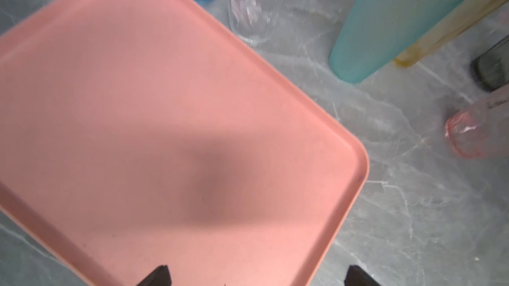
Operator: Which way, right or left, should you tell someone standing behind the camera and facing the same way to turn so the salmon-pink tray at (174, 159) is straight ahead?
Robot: left
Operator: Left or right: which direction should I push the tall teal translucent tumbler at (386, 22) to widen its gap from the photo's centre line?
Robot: right
